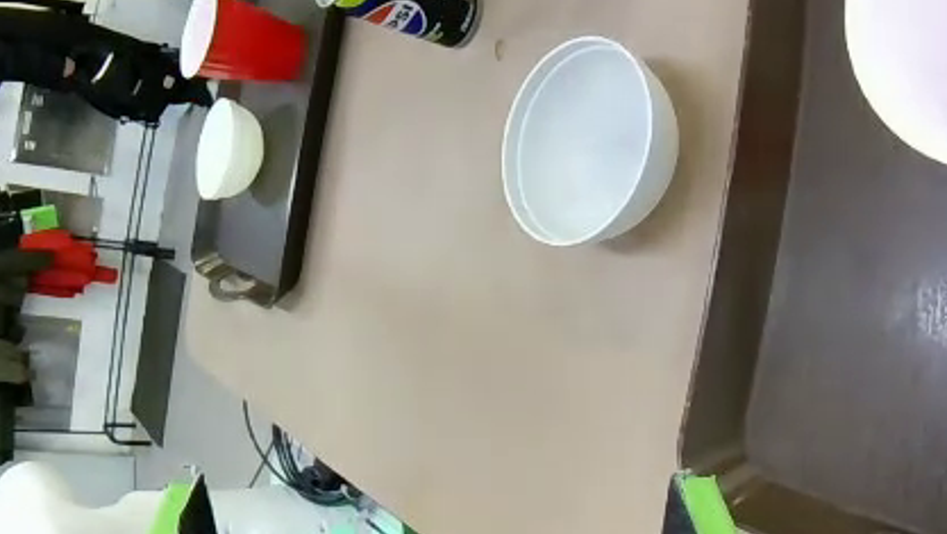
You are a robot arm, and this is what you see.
measured depth of the red cup at pixel [232, 39] (cm)	76.0
the red cup at pixel [232, 39] aperture needed (cm)	7.5
the red cup at pixel [232, 39] longest dimension (cm)	12.3
the white bowl at pixel [591, 135] z distance from camera (cm)	46.9
true distance the red cup at pixel [232, 39] to the white bowl at pixel [591, 135] (cm)	43.0
